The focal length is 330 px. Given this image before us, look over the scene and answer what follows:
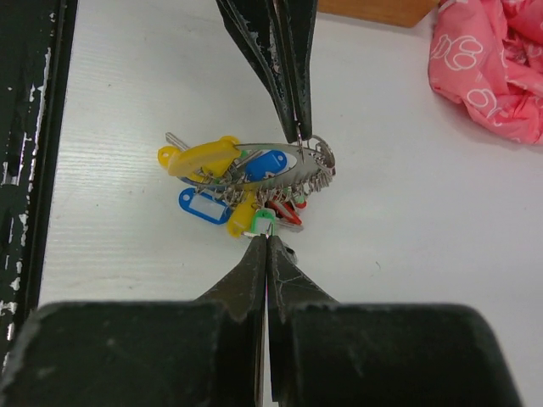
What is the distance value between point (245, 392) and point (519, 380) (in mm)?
464

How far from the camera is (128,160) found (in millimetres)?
286

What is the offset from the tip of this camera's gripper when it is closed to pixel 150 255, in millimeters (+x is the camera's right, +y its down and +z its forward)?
(-100, 26, 129)

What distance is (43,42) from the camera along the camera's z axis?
279 mm

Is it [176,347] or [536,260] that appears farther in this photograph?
[536,260]

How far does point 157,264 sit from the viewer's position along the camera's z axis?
0.917 feet

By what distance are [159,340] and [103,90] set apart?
31.3cm

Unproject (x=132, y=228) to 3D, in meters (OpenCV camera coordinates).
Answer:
(-0.117, 0.020, 0.278)

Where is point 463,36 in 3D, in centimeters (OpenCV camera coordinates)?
(22.4, -19.6, 38.2)

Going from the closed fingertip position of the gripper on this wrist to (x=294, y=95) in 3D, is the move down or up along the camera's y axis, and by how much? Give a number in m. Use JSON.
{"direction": "up", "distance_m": 0.067}

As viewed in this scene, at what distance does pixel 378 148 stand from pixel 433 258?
13.8cm

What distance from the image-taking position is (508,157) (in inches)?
17.35

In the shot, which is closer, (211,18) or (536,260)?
(211,18)

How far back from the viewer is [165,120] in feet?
0.991

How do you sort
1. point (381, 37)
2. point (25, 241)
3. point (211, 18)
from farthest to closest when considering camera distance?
point (381, 37) > point (211, 18) > point (25, 241)

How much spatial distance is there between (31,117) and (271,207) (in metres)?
0.212

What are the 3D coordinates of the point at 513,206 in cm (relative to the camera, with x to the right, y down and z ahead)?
(31.7, 0.2, 42.8)

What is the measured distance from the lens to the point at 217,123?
12.51 inches

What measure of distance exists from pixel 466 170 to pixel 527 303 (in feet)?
0.597

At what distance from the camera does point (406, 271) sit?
0.358m

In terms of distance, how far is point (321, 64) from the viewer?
0.368 metres

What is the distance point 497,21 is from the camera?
0.400 m

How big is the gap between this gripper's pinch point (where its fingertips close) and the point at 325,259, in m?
0.192

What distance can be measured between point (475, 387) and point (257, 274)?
0.072 metres

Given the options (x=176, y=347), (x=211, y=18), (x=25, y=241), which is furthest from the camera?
(x=211, y=18)

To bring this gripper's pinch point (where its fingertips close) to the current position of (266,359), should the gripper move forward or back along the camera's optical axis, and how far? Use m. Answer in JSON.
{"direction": "back", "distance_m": 0.072}

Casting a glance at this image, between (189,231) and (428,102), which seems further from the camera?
(428,102)
